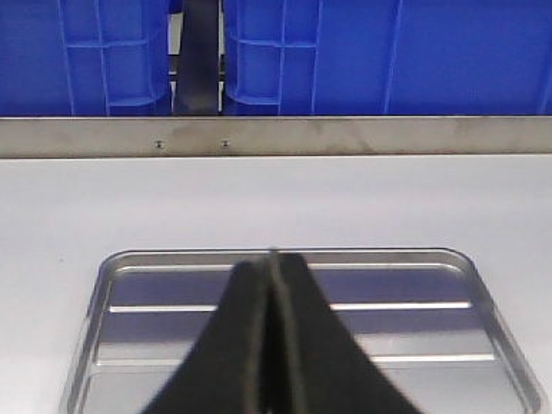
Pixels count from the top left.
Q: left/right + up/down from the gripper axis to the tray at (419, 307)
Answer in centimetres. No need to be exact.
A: 9 cm to the right; 18 cm down.
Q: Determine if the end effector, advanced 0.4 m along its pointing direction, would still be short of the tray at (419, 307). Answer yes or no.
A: No.
